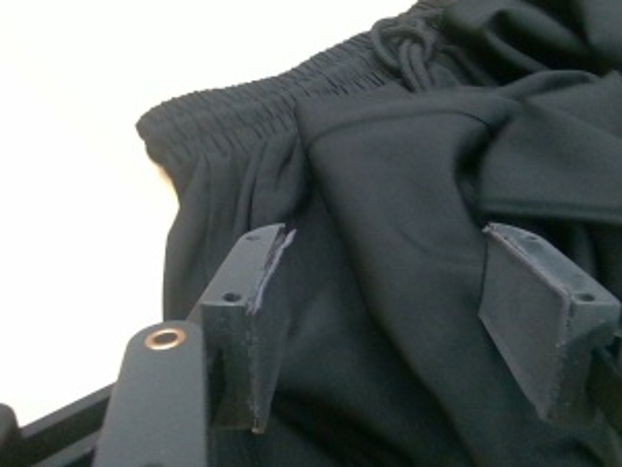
Q: What's the distance from my viewpoint to the point at (259, 253)? Tell me briefly.
A: That's 97 mm.
Q: distance the point at (73, 203) and the point at (23, 158)
Tell me briefly.
A: Roughly 45 mm in a straight line.
Q: Looking at this photo, would you say the point at (77, 189) is nearer to the camera than the point at (523, 246)?
A: no
Q: From where the camera stands, is the point at (544, 341) or the point at (73, 203) closer? Tell me briefly.
A: Should be the point at (544, 341).
Q: what is the distance from camera to the point at (187, 56) minus the distance to the point at (23, 158)
Tell me briefly.
A: Approximately 56 mm.
Q: Distance of the point at (544, 341) relative to the point at (187, 56)? Tell me briefly.
A: approx 279 mm
